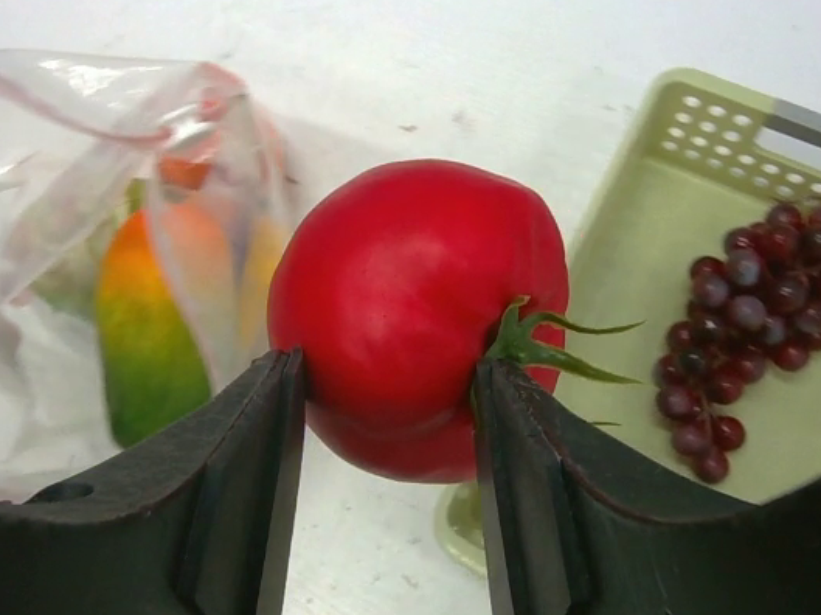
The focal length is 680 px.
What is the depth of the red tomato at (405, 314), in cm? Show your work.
True span ≈ 7.0 cm
Edges: (333, 449), (483, 171)
Span in the image = √((483 - 333)² + (449 - 171)²) = 316 px
Depth = focal length · true span / span in the image = 680 · 7.0 / 316 = 15.1 cm
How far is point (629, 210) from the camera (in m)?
0.442
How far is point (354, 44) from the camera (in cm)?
51.2
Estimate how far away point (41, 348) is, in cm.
46.3
